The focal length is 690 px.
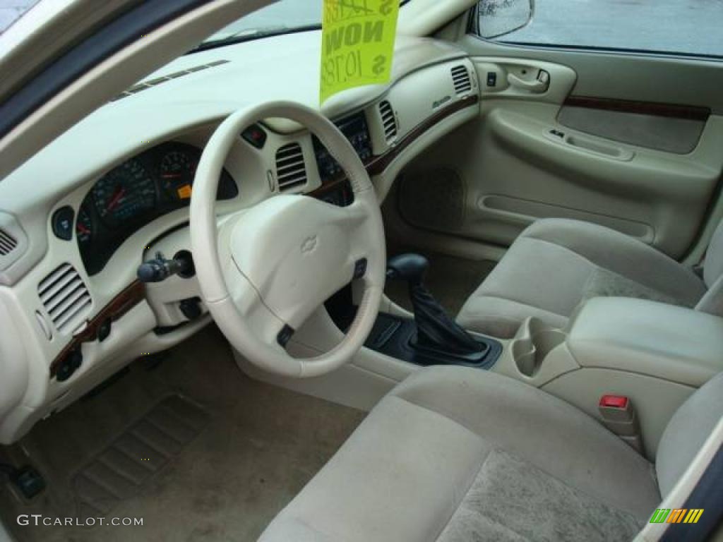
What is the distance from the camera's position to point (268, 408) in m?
2.02

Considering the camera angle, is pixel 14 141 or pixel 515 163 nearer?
pixel 14 141

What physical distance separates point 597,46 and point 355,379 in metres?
1.44

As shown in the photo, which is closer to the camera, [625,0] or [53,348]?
[53,348]

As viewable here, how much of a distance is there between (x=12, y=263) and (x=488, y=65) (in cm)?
190

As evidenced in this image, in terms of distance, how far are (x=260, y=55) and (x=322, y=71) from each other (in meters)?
0.93

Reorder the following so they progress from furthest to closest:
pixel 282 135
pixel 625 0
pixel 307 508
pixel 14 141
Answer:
pixel 625 0
pixel 282 135
pixel 307 508
pixel 14 141

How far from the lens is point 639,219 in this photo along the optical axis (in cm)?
239

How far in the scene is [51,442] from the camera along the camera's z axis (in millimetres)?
1829

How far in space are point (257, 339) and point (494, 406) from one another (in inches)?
18.1

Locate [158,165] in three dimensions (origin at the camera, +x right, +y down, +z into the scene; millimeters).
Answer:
(-423, -220, 1439)

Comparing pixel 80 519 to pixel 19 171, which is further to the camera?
pixel 80 519

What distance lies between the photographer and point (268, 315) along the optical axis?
4.07 ft

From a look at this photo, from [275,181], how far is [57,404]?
2.16ft

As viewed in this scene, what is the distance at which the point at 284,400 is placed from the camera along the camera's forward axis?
203cm

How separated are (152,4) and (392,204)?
208 cm

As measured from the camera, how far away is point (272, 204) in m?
1.28

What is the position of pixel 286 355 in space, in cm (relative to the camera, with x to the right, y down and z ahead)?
(-13, 15, 121)

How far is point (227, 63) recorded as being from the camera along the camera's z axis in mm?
1892

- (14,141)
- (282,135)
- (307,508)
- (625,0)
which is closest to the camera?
(14,141)

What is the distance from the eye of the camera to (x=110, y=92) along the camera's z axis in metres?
0.83

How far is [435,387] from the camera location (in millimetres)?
1318

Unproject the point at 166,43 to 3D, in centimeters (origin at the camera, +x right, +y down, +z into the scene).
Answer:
(-22, -25, 77)
